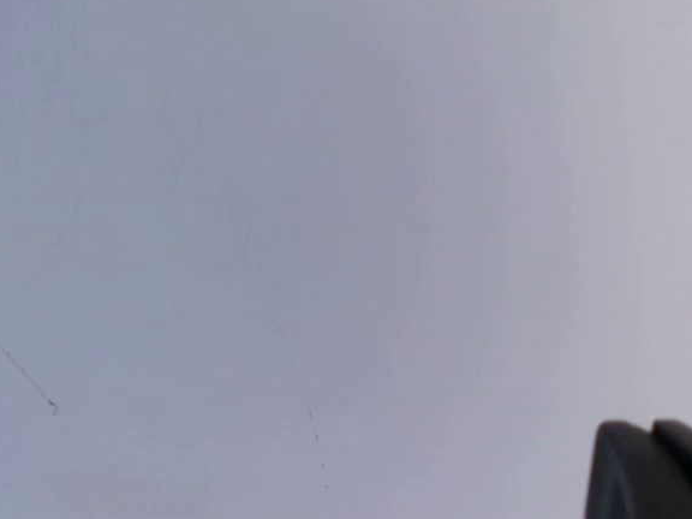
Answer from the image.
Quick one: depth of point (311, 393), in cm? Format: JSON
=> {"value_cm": 52.9}
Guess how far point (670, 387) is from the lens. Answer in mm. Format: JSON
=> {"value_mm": 525}
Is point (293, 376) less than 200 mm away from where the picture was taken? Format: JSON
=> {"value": false}
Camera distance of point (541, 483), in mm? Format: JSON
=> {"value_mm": 533}
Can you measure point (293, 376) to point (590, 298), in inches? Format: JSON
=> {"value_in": 8.7}
